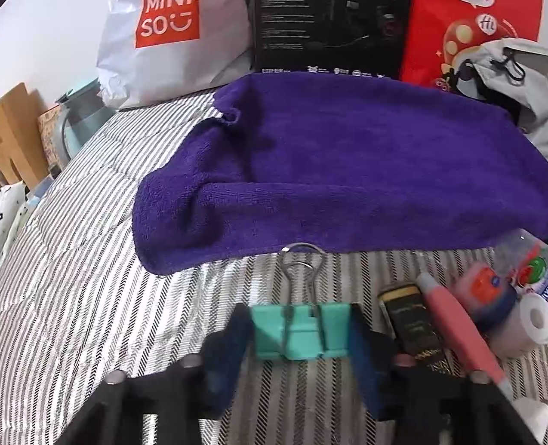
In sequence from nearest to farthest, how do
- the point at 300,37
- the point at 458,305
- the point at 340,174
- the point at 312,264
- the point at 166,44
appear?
the point at 458,305 → the point at 312,264 → the point at 340,174 → the point at 166,44 → the point at 300,37

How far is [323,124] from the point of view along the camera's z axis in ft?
0.774

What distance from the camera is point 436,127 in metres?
0.241

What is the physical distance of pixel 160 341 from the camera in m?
0.117

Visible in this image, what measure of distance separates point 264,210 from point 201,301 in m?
0.058

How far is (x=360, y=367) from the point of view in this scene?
0.265 ft

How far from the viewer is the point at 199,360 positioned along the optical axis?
0.246 ft

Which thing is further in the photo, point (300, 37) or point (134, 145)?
point (300, 37)

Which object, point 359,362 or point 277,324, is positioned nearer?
point 359,362

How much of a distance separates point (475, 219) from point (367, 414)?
0.121 meters

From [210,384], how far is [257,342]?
0.143 ft

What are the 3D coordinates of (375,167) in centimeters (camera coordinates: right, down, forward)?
(7.8, -4.4, 19.2)

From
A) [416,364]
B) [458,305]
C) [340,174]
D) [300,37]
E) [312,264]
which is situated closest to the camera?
[416,364]

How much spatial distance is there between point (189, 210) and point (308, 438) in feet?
0.394

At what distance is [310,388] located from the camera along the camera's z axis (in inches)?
3.86

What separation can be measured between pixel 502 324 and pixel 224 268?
0.158m

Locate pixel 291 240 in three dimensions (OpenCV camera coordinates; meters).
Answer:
(0.010, 0.010, 0.143)

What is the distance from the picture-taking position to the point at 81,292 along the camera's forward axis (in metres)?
0.137

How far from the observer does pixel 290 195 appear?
128 mm

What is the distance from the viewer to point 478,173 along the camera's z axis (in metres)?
0.187

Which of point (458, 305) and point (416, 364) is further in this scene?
point (458, 305)

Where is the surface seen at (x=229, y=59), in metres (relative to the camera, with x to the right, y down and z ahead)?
(-0.065, -0.225, 0.310)

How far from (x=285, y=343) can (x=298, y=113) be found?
0.221 metres
